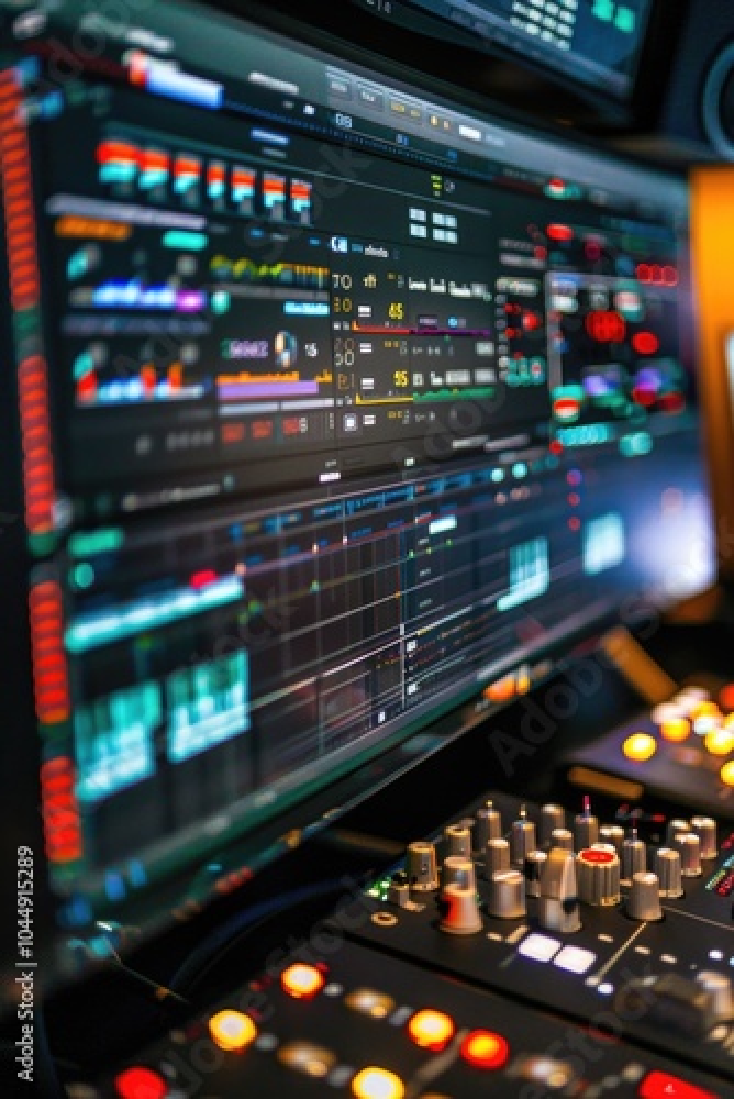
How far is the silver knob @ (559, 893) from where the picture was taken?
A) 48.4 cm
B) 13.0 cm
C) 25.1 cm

A)

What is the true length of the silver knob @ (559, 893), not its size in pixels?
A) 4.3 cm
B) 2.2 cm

B)

